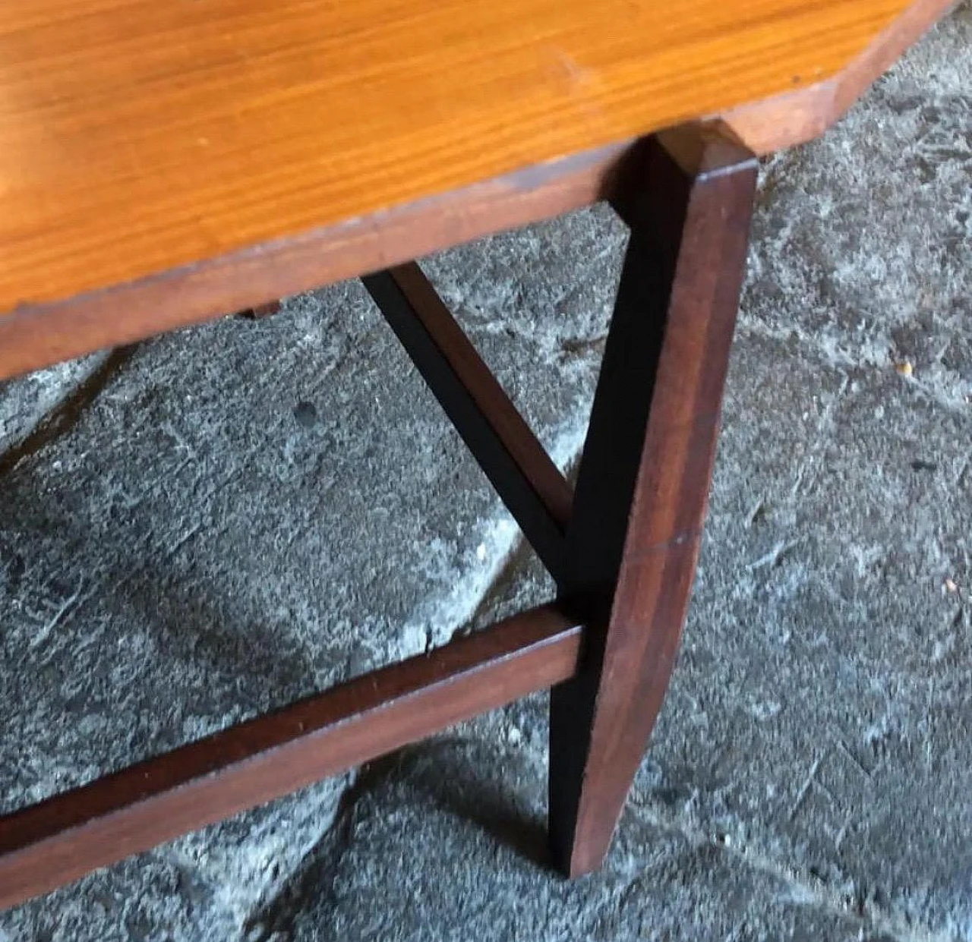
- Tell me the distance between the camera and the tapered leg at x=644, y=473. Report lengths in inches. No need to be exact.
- The tapered leg at x=644, y=473 sits about 36 inches away.
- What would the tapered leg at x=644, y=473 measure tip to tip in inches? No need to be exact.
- It comes to about 15 inches.
